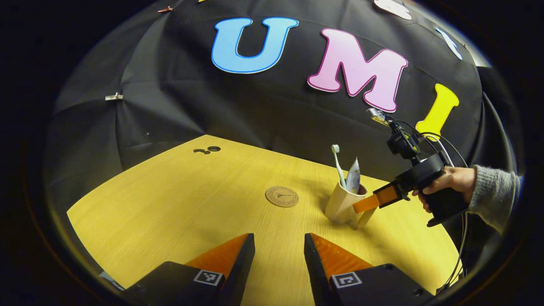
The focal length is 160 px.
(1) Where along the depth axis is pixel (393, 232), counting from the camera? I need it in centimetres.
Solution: approximately 30.0 cm
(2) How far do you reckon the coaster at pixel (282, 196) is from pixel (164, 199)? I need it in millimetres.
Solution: approximately 307 mm
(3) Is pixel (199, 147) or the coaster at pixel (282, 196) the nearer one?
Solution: the coaster at pixel (282, 196)
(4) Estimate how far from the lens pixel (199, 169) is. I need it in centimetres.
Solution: approximately 46.9 cm
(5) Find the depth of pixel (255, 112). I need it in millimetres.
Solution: approximately 638 mm
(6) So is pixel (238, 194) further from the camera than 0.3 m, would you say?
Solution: yes
